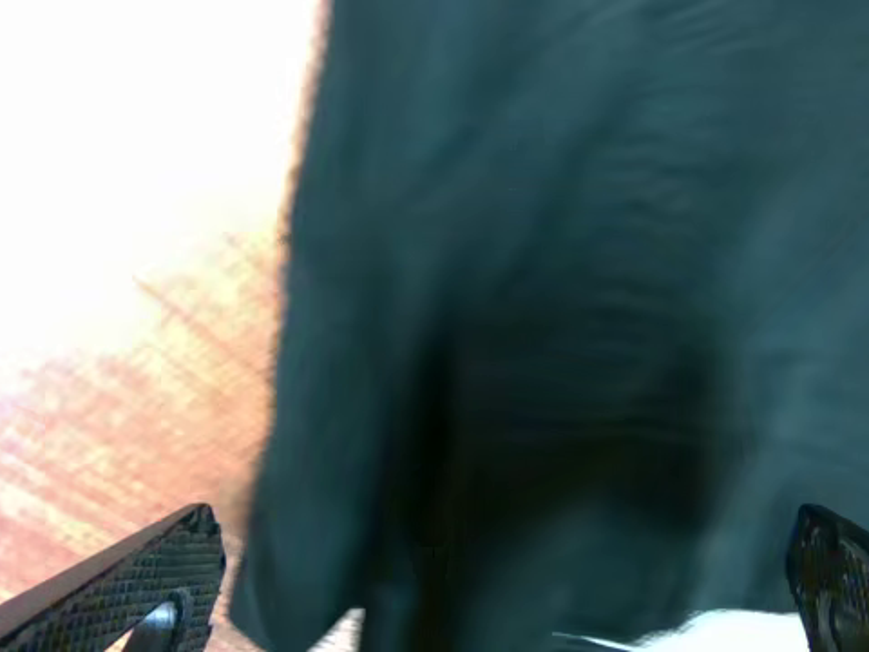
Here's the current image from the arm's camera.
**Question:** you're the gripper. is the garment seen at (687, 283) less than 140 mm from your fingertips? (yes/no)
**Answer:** yes

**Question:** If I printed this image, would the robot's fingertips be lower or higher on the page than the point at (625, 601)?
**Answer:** higher

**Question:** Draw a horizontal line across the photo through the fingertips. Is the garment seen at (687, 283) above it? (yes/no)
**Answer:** yes

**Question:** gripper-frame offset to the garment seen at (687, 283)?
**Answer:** right 39 mm, up 26 mm, forward 46 mm

